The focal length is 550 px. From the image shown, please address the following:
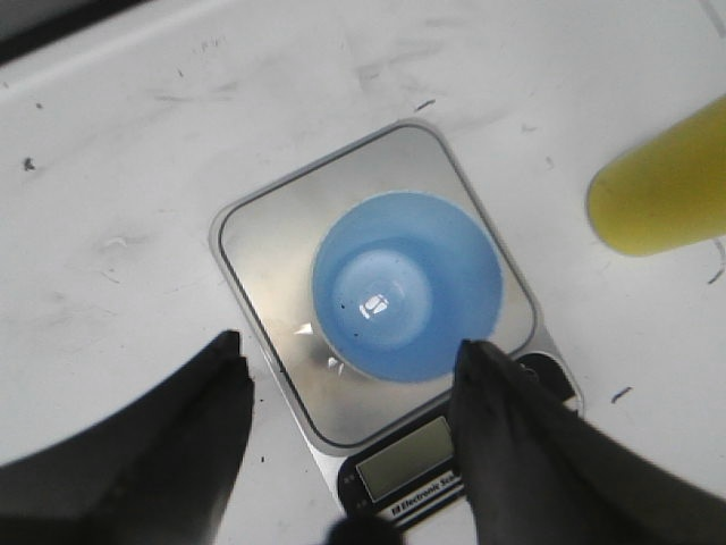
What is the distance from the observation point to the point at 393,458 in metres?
0.29

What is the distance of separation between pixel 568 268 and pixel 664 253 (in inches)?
2.52

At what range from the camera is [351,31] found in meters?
0.36

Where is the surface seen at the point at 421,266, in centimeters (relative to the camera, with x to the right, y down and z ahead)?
(2.6, 0.9, 24.9)

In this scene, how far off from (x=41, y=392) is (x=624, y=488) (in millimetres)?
319

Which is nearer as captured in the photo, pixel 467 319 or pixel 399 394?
pixel 467 319

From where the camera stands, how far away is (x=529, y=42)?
0.37 metres

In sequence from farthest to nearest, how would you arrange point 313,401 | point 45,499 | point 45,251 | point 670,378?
1. point 670,378
2. point 45,251
3. point 313,401
4. point 45,499

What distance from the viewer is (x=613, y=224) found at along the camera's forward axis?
334 mm

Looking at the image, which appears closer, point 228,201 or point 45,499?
point 45,499

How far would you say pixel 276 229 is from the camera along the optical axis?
0.29 m

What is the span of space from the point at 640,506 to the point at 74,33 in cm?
39.1

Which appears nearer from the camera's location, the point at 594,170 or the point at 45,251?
the point at 45,251

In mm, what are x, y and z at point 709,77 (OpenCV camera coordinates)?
(236, -116, 383)

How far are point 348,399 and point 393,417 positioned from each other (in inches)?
0.97

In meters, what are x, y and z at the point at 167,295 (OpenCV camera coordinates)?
(-0.113, 0.028, 0.321)

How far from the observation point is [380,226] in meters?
0.23

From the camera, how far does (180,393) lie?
3.48 inches

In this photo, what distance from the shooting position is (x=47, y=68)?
1.106 ft

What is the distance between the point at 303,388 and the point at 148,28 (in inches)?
9.46

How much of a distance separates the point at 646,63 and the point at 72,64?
37.0 cm

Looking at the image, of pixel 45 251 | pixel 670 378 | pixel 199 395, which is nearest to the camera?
pixel 199 395

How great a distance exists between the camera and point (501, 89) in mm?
365
